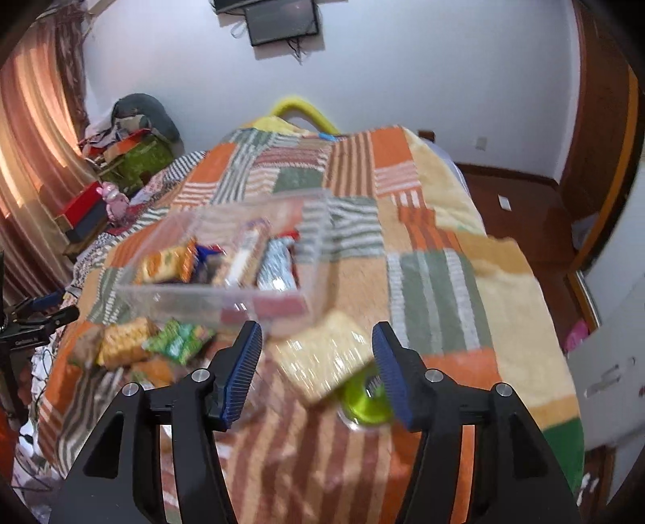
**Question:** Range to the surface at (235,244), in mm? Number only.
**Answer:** 277

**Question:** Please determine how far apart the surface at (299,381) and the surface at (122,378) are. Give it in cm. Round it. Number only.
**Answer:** 25

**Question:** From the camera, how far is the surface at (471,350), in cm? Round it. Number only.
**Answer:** 19

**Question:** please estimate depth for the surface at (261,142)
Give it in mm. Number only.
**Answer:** 718

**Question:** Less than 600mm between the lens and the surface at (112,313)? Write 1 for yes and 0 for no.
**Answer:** 1

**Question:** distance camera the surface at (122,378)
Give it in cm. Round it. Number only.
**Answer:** 23

